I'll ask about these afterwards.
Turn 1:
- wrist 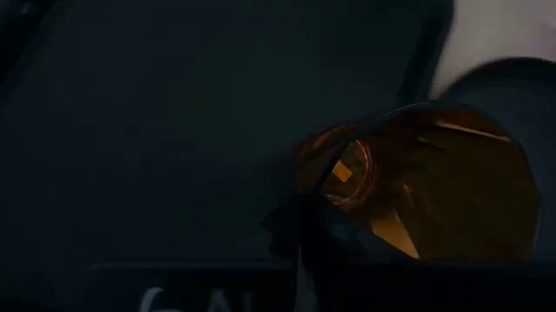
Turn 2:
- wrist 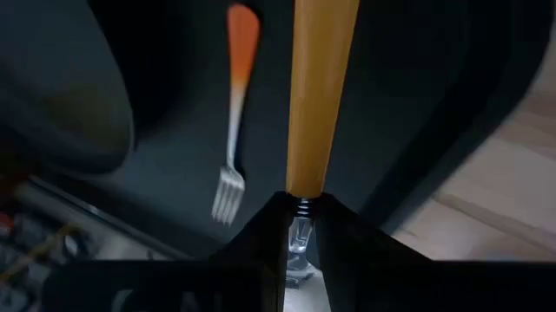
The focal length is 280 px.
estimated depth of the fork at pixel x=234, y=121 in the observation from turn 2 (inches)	7.6
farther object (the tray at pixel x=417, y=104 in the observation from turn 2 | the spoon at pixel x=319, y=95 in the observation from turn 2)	tray
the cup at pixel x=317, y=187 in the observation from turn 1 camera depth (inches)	4.0
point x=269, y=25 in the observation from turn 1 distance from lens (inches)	10.1
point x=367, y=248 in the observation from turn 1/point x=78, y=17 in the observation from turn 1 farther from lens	point x=78, y=17 in the observation from turn 1
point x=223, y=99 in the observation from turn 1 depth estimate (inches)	9.6
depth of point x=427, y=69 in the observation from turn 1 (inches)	10.7
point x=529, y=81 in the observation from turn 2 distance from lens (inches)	4.6
